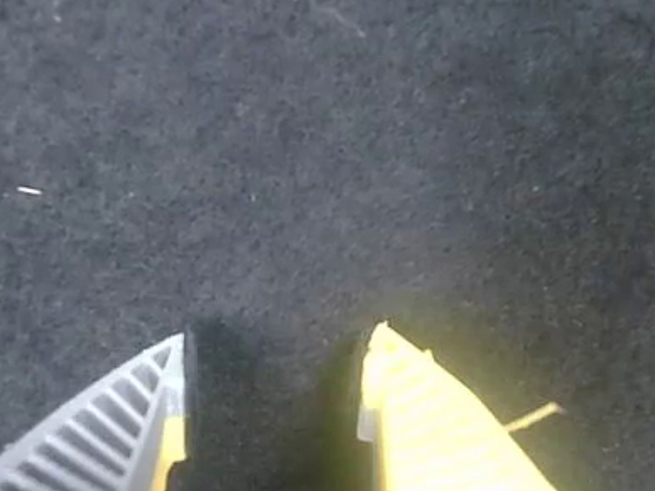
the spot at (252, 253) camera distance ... 0.121 meters
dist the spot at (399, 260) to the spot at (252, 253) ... 0.024 meters
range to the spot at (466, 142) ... 0.123 meters
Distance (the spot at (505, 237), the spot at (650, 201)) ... 0.025 meters
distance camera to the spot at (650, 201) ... 0.132 meters
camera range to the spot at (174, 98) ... 0.112 meters
